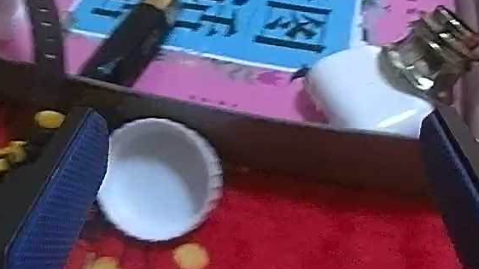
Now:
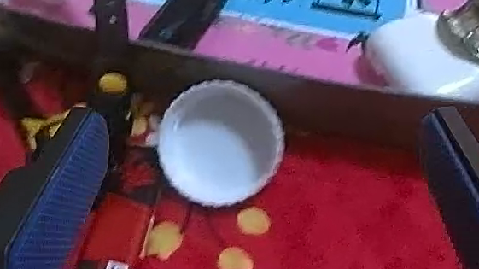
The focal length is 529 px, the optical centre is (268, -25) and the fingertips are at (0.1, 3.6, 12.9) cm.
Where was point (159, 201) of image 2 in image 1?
[98, 236]
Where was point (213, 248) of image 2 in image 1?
out of view
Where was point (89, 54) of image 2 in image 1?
[27, 91]
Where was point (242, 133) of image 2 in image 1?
[178, 170]
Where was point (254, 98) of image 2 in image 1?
[191, 135]
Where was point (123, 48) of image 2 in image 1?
[62, 85]
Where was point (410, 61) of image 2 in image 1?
[350, 95]
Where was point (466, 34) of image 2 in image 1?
[407, 67]
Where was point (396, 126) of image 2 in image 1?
[335, 162]
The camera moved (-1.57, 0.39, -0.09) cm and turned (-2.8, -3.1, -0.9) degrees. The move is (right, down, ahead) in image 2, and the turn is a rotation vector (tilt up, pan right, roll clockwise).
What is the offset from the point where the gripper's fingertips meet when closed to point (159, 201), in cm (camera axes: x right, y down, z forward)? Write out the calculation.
In image 1: (98, 236)
Lens distortion: too large to triangulate
Estimated depth ≈ 19.8 cm
Right of the camera ≈ -4.4 cm
Down from the camera ≈ 9.2 cm
From the fingertips = (right, down, depth) - fingertips = (-4.4, 9.2, 19.8) - (0.1, 3.6, 12.9) = (-4.5, 5.6, 6.9) cm
Is that point where the fingertips would close? no
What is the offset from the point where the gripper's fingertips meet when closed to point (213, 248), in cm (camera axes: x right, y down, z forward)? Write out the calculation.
In image 1: out of view, so can't triangulate
Estimated depth ≈ 18.1 cm
Right of the camera ≈ -2.1 cm
Down from the camera ≈ 10.3 cm
From the fingertips = (right, down, depth) - fingertips = (-2.1, 10.3, 18.1) - (0.1, 3.6, 12.9) = (-2.2, 6.7, 5.2) cm
Is that point where the fingertips would close? no
